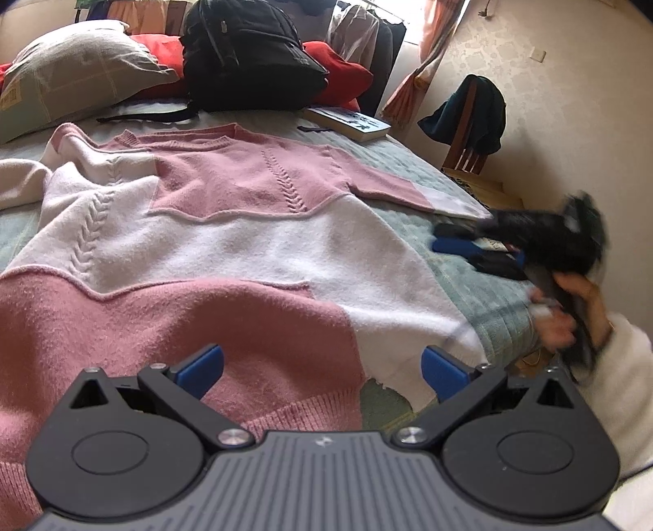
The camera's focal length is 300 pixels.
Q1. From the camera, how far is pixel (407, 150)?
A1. approximately 0.855 m

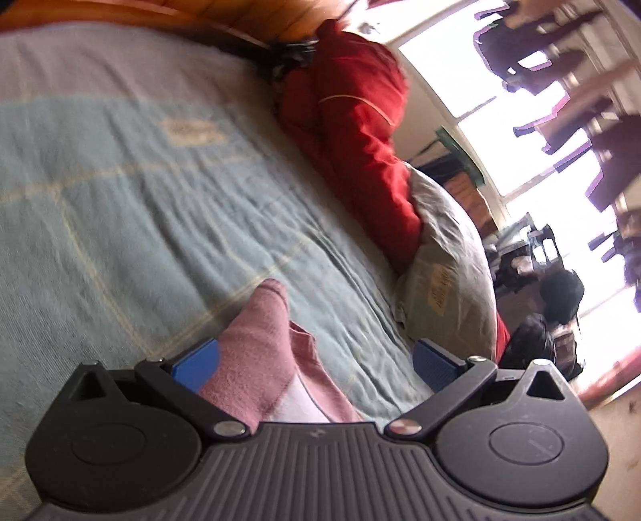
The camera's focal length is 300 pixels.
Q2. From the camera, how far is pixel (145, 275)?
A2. approximately 0.209 m

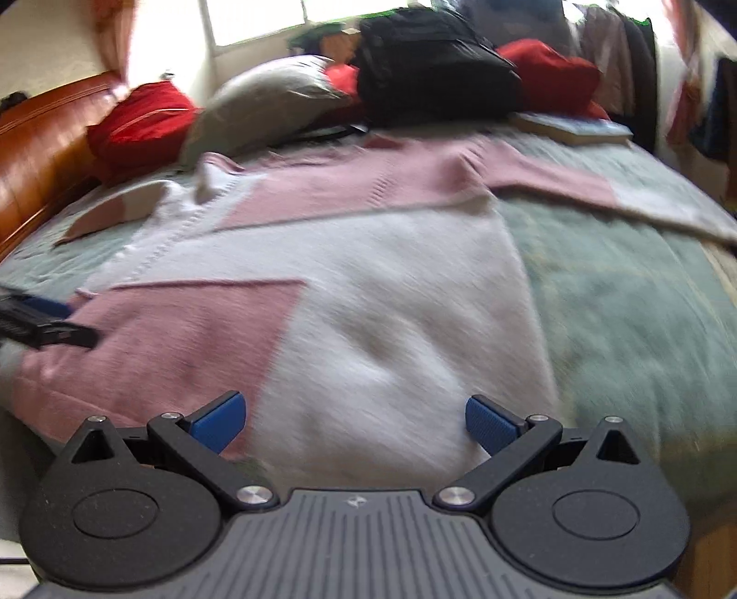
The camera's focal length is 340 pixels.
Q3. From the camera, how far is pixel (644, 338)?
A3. approximately 0.153 m

